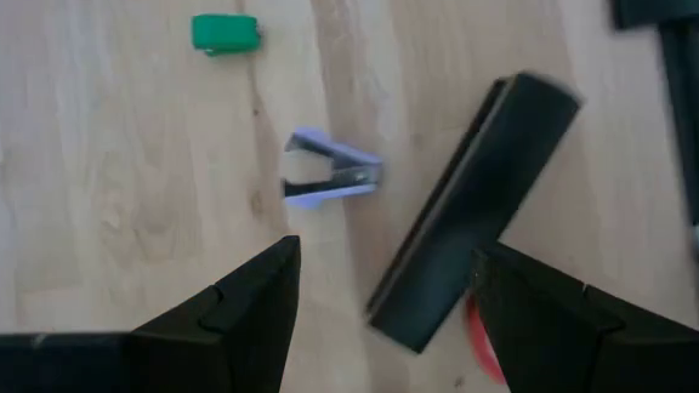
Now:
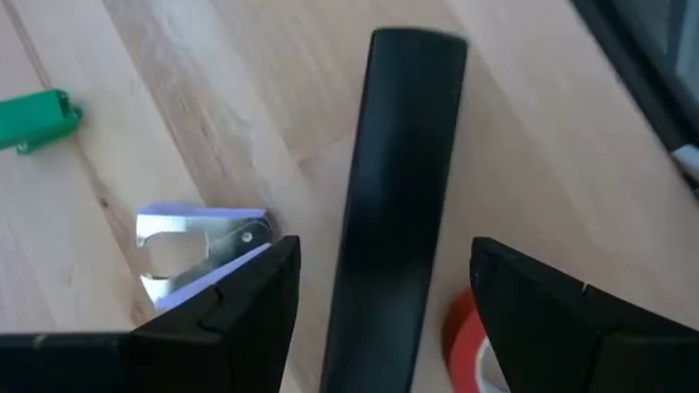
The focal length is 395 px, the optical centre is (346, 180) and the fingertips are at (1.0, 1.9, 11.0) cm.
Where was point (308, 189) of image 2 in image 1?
[414, 155]
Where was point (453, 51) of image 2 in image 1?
[566, 105]
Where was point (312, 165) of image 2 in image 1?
[422, 140]
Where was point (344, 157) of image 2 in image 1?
[449, 141]
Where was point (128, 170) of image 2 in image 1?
[282, 93]
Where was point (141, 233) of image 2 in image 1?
[288, 146]
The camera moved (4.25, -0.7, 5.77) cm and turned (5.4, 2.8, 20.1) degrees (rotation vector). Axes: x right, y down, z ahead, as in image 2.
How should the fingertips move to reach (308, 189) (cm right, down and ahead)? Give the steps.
Same point in image 1: (414, 155)
Lens distortion: small
Corrected for the turn = (414, 155) rotated by (-5.4, -2.8, -20.1) degrees = (388, 173)
Shift in x = 388 - 308 = 80 px
Pixels from centre = 388 - 346 = 42 px
Depth = (focal length * move right - pixels from centre * move ahead) / shift = (395 * 4.25 - 42 * 5.77) / 80 = (1678.75 - 242.34) / 80 = 1436.41 / 80 = 18.0 cm
Right of the camera = (x - centre x) * depth / focal length = (308 - 346) * 18.0 / 395 = -1.7 cm
Down from the camera = (y - centre y) * depth / focal length = (189 - 180) * 18.0 / 395 = 0.4 cm
Offset = (right, down, depth) - fingertips = (-1.7, 0.4, 18.0) - (1.0, 1.9, 11.0) = (-2.7, -1.5, 7.0) cm
Is that point where the fingertips would close? no
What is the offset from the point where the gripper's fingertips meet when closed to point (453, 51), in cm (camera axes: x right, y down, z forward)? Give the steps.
Same point in image 1: (566, 105)
Lens distortion: small
Corrected for the turn = (566, 105) rotated by (-5.4, -2.8, -20.1) degrees = (507, 79)
Shift in x = 507 - 453 = 54 px
Pixels from centre = 507 - 346 = 161 px
Depth = (focal length * move right - pixels from centre * move ahead) / shift = (395 * 4.25 - 161 * 5.77) / 54 = (1678.75 - 928.97) / 54 = 749.78 / 54 = 13.9 cm
Right of the camera = (x - centre x) * depth / focal length = (453 - 346) * 13.9 / 395 = 3.8 cm
Down from the camera = (y - centre y) * depth / focal length = (51 - 180) * 13.9 / 395 = -4.5 cm
Offset = (right, down, depth) - fingertips = (3.8, -4.5, 13.9) - (1.0, 1.9, 11.0) = (2.8, -6.4, 2.9) cm
Is that point where the fingertips would close? no
